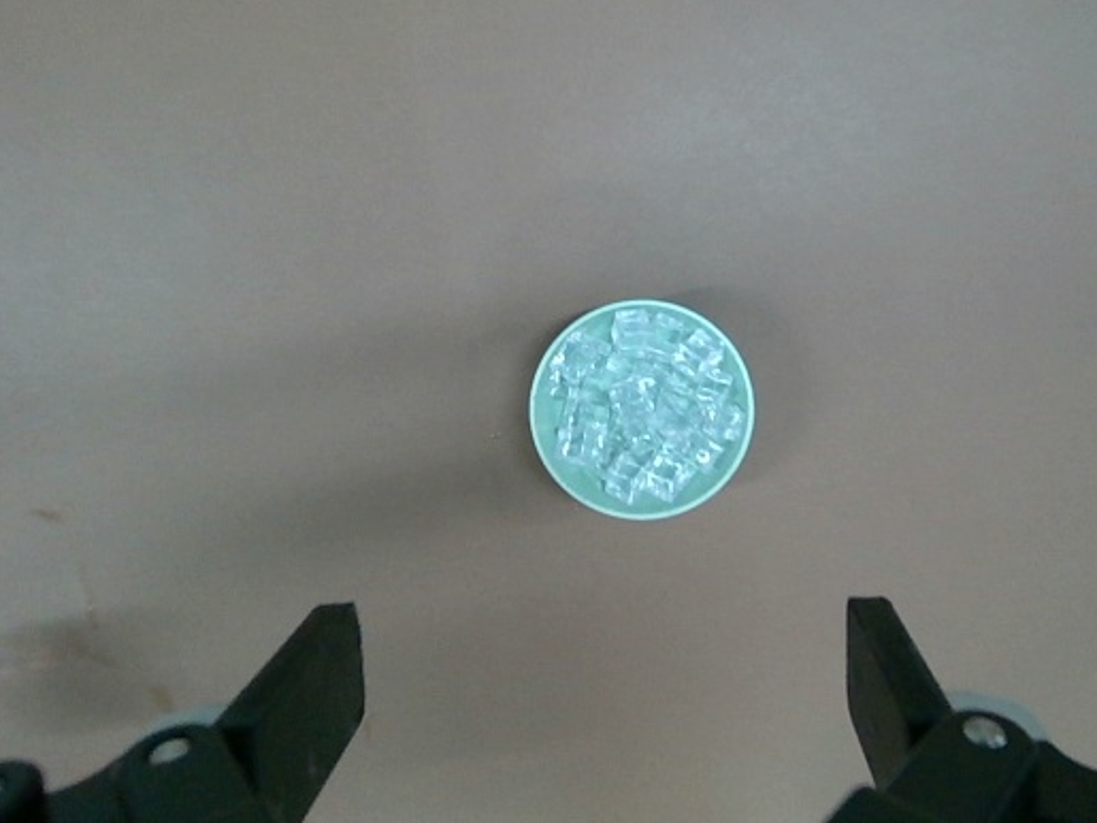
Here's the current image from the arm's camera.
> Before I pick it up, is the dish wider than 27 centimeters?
no
